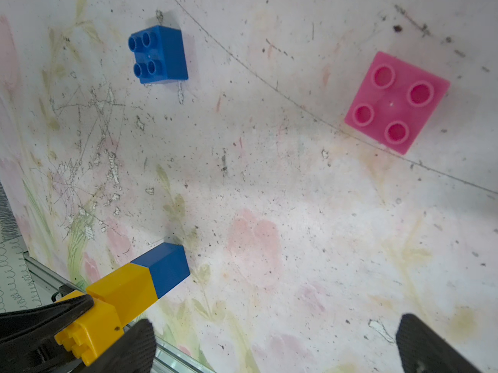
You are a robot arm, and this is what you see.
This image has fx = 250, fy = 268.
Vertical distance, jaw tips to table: 8 cm
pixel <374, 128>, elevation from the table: 2 cm
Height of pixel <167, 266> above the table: 2 cm
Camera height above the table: 15 cm
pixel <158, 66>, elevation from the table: 2 cm
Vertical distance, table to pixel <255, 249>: 0 cm
